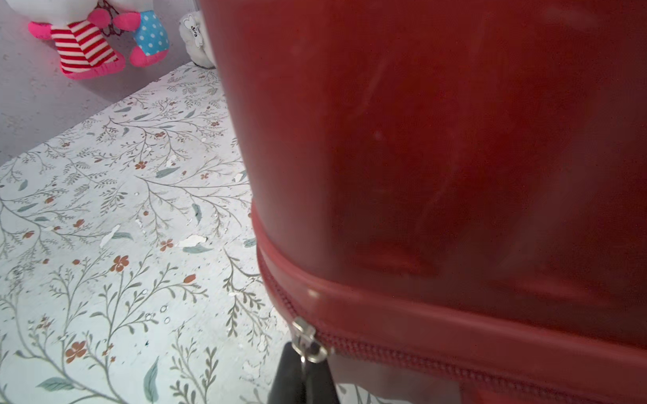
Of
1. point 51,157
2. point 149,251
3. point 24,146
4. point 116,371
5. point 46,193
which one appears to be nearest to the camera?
point 116,371

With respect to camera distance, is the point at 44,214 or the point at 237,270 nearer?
the point at 237,270

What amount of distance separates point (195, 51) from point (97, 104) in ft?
0.80

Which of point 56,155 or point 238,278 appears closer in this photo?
point 238,278

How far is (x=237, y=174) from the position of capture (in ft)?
1.14

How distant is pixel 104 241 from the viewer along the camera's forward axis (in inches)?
11.03

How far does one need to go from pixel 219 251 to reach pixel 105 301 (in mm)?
110

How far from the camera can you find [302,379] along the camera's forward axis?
75 mm

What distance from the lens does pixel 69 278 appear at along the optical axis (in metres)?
0.25

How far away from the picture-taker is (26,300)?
0.773 feet

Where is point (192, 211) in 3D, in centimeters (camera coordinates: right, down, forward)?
(-15.5, 1.1, 30.4)

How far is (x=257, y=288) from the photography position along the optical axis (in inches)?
9.22

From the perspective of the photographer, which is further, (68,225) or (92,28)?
(92,28)

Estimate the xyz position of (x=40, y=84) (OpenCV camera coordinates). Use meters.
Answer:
(-0.537, -0.207, 0.466)

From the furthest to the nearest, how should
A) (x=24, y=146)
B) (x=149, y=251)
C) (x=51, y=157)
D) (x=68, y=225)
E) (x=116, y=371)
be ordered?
(x=24, y=146) > (x=51, y=157) > (x=68, y=225) > (x=149, y=251) > (x=116, y=371)

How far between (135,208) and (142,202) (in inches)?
0.42

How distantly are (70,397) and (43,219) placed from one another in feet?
0.79

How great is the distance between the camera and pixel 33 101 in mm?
461

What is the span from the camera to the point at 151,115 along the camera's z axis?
480 mm

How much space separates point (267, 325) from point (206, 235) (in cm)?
12.2

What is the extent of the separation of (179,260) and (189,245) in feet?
0.06

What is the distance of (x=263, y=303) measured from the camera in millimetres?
224

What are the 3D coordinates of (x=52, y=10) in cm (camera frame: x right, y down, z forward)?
(-45.6, -30.0, 41.8)
